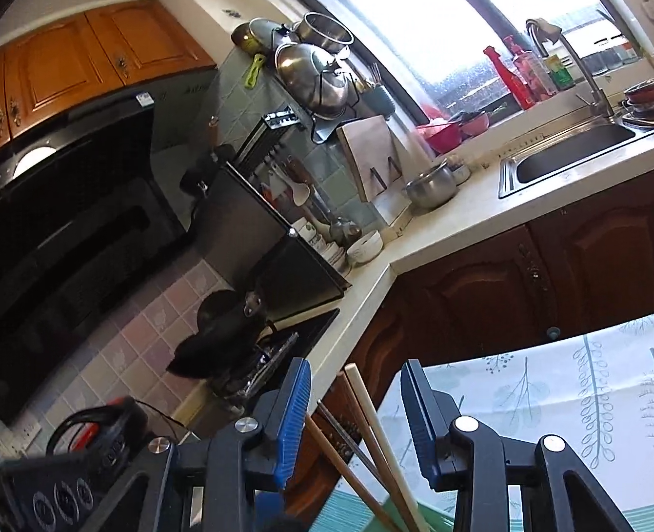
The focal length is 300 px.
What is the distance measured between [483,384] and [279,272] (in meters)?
0.53

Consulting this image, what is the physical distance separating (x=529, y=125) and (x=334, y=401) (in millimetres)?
992

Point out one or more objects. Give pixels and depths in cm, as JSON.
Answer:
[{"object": "black wok", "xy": [229, 331], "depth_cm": 56.5}]

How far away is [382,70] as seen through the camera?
102.3 centimetres

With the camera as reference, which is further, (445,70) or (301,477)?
(445,70)

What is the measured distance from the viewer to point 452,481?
2.15 inches

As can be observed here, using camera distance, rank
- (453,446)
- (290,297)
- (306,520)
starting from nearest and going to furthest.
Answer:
1. (453,446)
2. (306,520)
3. (290,297)

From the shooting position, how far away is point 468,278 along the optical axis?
574mm

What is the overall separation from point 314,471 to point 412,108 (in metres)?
1.21

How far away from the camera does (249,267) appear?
0.79 metres

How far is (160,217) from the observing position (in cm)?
90.9

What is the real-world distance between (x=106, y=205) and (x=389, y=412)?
3.314ft

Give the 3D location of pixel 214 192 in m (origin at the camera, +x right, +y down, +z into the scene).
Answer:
(-0.285, -0.191, 0.713)

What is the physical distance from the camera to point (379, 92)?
883 mm

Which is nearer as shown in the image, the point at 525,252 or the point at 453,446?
the point at 453,446

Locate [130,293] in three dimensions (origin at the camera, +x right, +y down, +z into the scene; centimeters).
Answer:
(-61.3, 6.7, 79.0)

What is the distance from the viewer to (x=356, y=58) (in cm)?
95.9

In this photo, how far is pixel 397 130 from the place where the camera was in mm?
951
